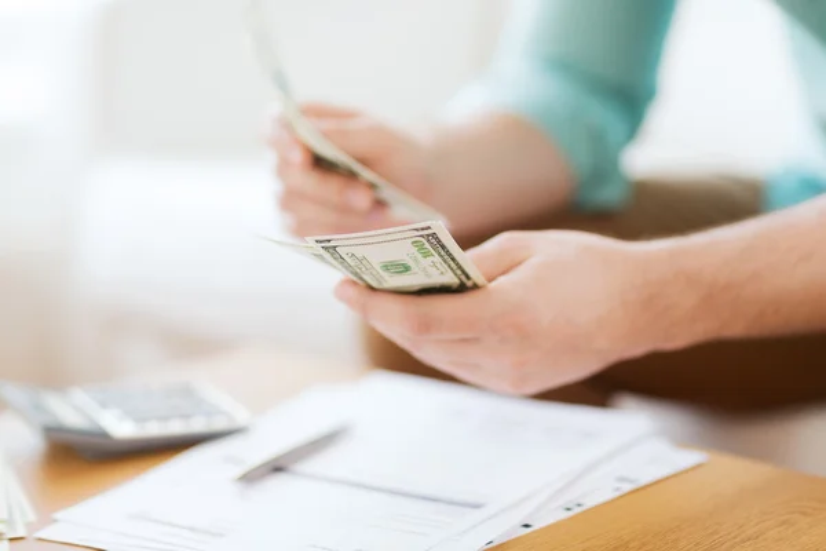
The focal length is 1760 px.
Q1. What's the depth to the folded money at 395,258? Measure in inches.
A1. It's about 31 inches away.

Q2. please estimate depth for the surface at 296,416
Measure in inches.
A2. It's 37 inches away.

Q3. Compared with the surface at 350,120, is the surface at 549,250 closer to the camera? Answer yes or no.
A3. yes

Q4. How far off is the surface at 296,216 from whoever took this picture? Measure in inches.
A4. The surface at 296,216 sits about 40 inches away.

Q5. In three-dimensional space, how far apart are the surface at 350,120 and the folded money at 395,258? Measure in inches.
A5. roughly 9 inches

